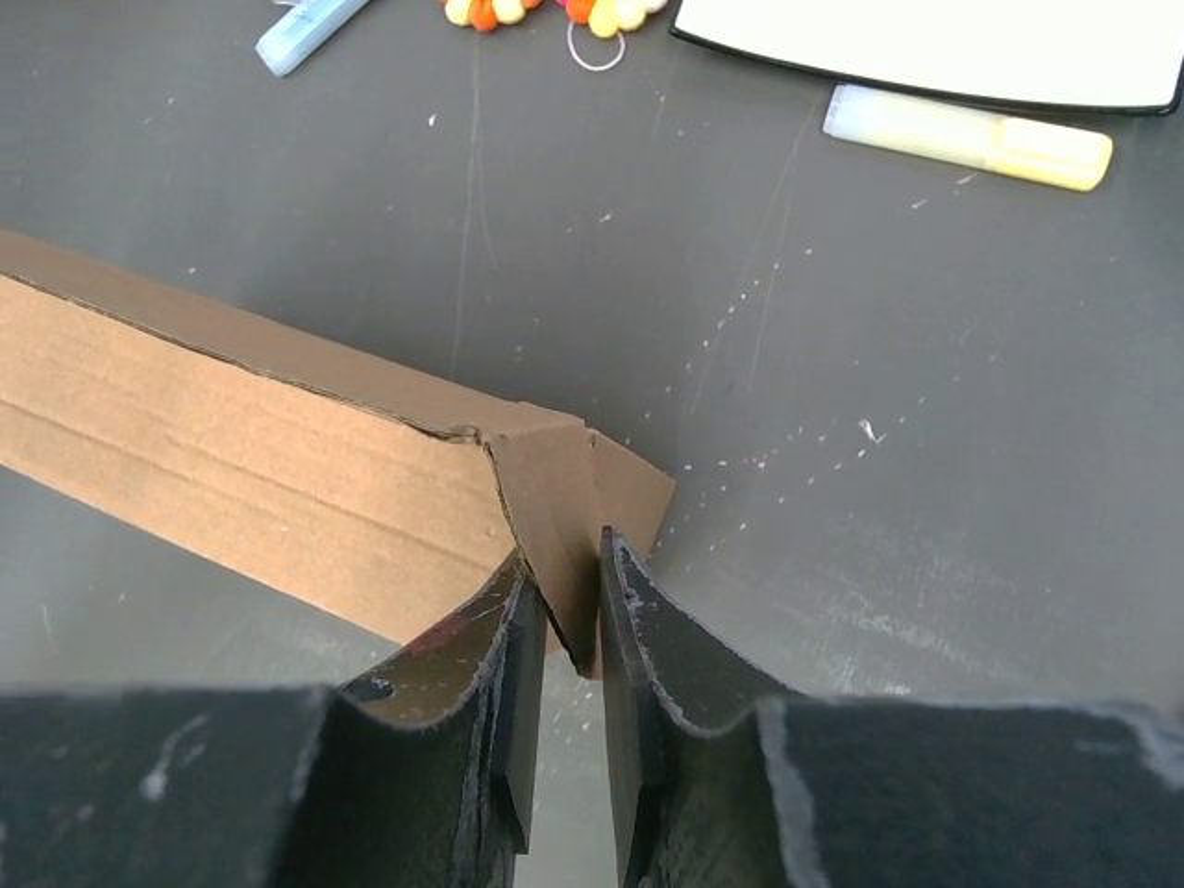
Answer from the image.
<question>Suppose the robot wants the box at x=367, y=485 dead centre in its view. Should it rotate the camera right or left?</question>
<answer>left</answer>
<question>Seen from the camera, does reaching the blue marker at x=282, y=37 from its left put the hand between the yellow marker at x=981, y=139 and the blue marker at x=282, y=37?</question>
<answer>no</answer>
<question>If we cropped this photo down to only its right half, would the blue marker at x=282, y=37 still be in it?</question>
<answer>no</answer>
